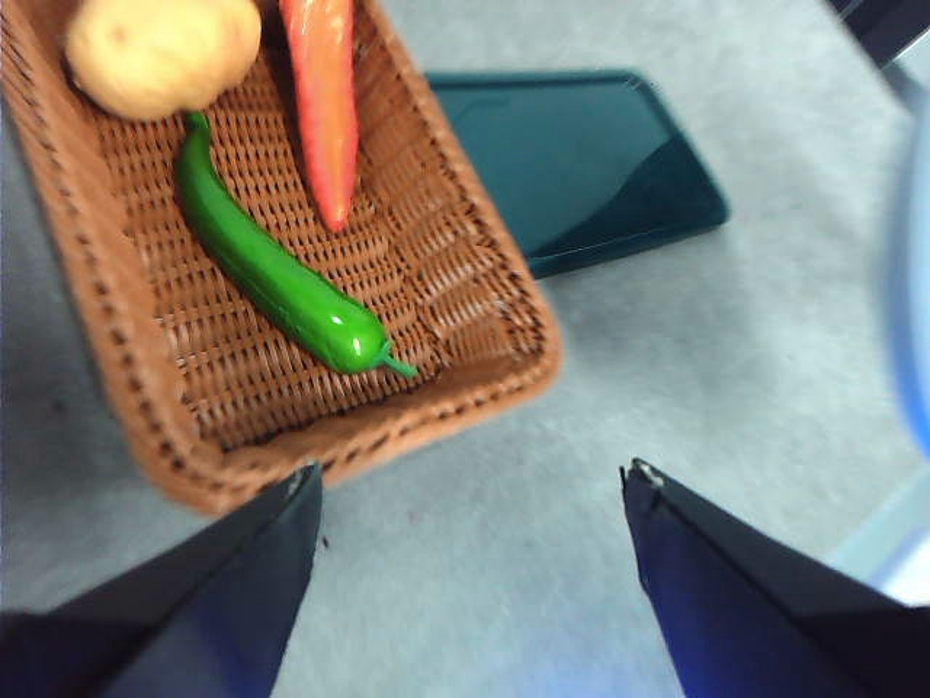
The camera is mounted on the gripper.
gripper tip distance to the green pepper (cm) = 19
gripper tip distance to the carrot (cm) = 27
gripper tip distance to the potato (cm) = 27
